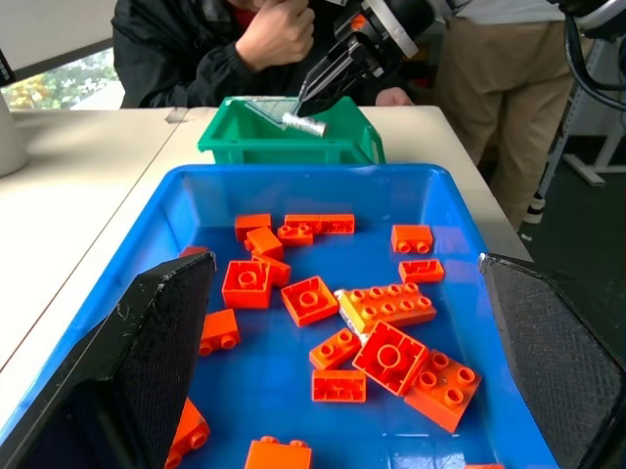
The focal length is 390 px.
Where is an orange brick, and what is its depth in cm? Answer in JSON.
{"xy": [442, 391], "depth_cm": 20.2}
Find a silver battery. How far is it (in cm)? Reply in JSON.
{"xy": [305, 124], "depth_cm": 37.8}
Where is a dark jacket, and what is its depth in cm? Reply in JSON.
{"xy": [177, 59], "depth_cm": 68.6}
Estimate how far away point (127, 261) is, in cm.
23.6
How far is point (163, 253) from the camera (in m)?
0.28
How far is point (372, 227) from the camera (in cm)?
34.1
